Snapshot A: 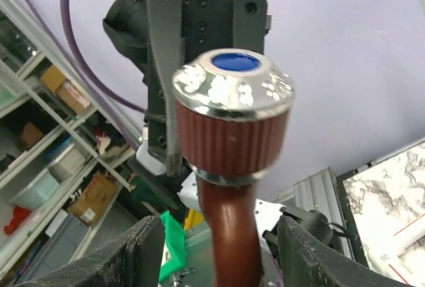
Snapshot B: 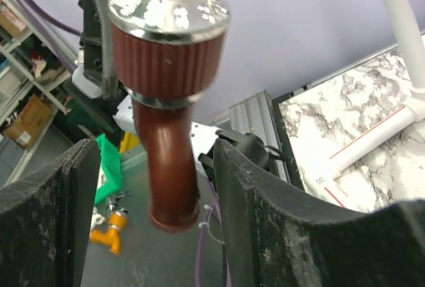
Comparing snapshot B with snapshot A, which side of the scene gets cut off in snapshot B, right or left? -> left
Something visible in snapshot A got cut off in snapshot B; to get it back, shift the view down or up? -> up
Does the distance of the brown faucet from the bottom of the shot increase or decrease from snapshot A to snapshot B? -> increase
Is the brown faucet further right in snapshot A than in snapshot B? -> yes
